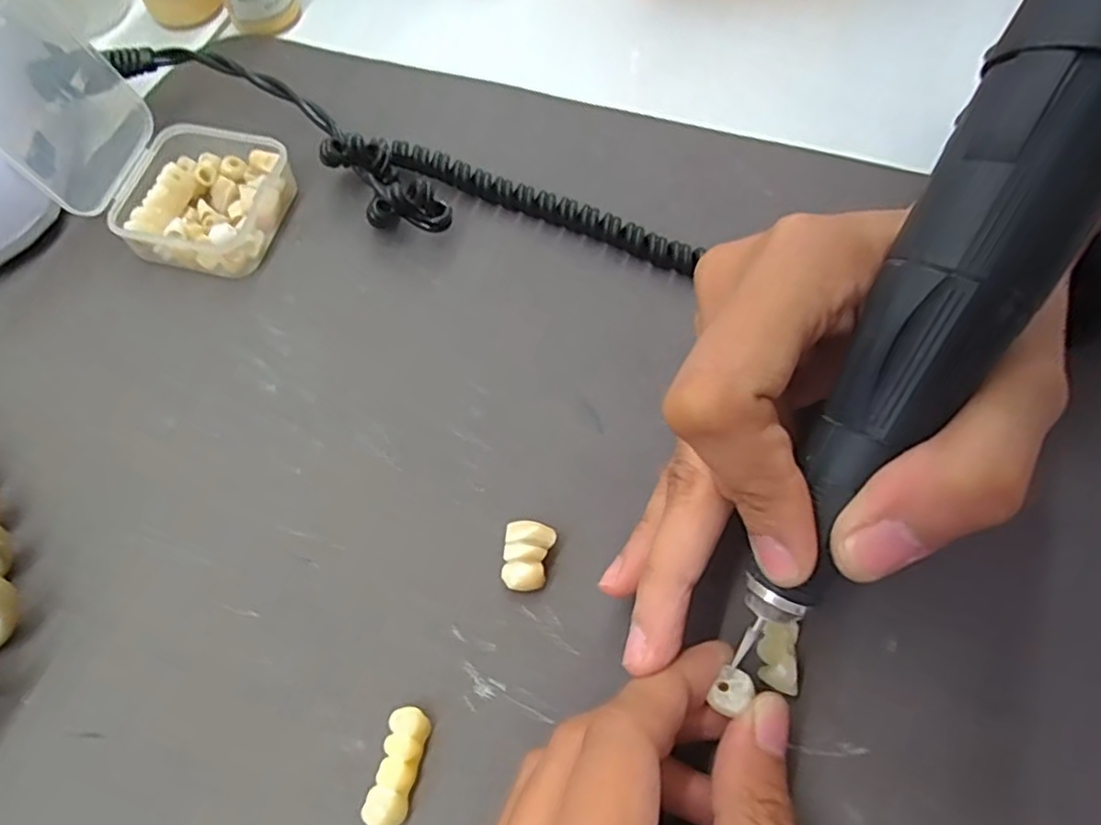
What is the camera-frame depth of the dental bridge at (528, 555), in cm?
18.6
